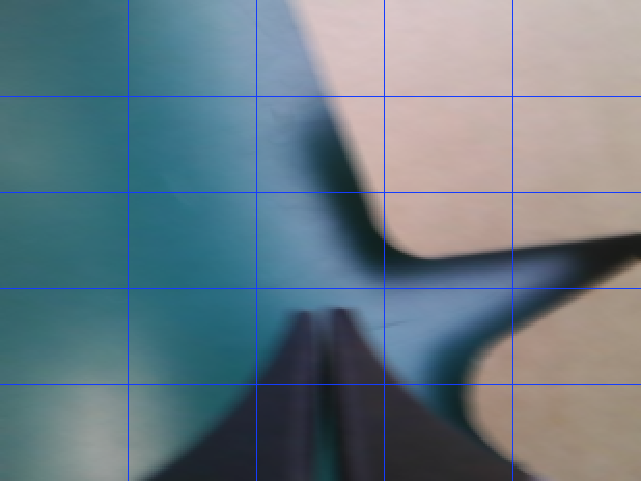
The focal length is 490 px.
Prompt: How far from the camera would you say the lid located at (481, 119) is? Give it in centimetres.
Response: Around 15.6 cm.

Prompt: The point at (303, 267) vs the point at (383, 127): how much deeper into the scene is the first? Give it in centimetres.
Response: Looks like 5.0 cm.

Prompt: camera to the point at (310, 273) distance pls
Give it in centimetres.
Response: 20.7 cm, roughly.

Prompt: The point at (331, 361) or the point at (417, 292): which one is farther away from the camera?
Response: My answer is the point at (417, 292).

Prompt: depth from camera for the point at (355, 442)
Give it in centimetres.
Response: It's roughly 6.6 cm from the lens.

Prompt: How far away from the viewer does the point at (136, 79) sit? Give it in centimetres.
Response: 22.5 cm, roughly.

